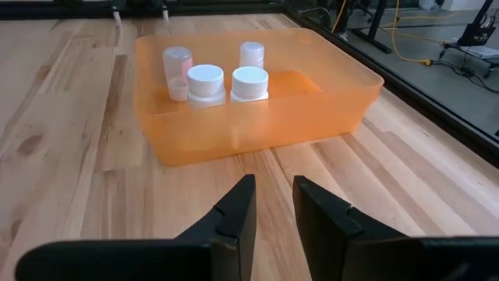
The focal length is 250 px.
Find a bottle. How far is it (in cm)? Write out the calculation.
Pixel: (177, 55)
Edges: (177, 47), (177, 101)
Size in pixels = 101 - 47 = 54 px
True size ~ 6.7 cm
Distance from the camera = focal length * true size / size in pixels = 250 * 6.7 / 54 = 31.0 cm
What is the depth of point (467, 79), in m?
2.372
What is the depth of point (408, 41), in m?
3.058
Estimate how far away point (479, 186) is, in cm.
25.2
